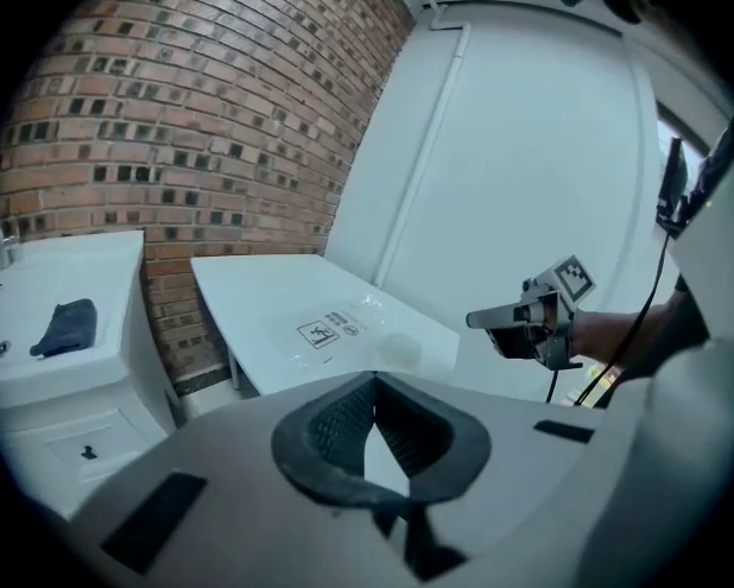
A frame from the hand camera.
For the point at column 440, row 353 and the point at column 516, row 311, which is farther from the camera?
The point at column 440, row 353
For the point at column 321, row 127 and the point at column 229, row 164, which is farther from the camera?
The point at column 321, row 127
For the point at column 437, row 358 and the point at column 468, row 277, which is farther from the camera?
The point at column 468, row 277
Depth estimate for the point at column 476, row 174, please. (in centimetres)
Around 55.3 centimeters
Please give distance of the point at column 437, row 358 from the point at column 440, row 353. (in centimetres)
Around 3.0 centimeters
